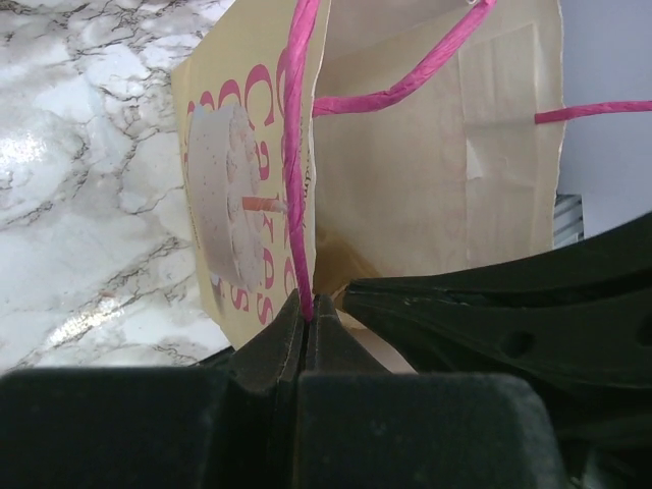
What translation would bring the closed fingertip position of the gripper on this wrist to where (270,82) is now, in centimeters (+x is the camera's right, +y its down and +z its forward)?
(-1.7, -8.6, 0.9)

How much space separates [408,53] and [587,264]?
0.532 ft

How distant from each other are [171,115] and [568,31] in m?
0.577

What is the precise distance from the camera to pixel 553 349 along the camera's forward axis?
0.307 feet

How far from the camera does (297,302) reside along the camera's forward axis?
128mm

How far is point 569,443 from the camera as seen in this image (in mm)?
102

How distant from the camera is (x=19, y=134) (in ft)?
0.931

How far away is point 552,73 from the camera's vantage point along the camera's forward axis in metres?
0.195

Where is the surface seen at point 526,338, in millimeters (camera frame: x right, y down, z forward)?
(52, 23, 104)

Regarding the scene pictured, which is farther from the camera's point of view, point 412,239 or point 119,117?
point 119,117

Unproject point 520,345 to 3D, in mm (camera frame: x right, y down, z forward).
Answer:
(50, 25, 104)

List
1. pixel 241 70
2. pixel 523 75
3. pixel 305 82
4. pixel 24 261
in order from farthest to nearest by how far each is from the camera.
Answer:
pixel 24 261, pixel 523 75, pixel 241 70, pixel 305 82

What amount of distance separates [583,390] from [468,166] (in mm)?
160

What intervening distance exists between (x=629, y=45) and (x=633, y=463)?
62.9cm

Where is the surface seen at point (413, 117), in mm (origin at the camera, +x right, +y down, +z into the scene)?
(52, -81, 245)

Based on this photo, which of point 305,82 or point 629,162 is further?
point 629,162

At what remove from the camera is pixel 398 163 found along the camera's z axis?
0.852 ft

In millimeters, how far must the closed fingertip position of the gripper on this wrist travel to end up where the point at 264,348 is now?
59

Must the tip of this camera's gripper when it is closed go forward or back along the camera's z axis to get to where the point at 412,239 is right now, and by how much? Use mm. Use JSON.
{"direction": "forward", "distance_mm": 106}

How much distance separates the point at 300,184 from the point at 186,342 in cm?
29.2

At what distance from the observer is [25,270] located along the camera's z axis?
0.970ft

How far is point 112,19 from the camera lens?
304mm

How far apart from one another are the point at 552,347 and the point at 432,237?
15.5 centimetres

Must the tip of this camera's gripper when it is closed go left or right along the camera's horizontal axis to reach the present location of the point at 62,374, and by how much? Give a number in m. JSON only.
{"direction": "left", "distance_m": 0.017}

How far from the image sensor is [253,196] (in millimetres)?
185

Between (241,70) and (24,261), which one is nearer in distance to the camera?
(241,70)

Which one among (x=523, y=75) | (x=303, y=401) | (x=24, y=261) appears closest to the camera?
(x=303, y=401)
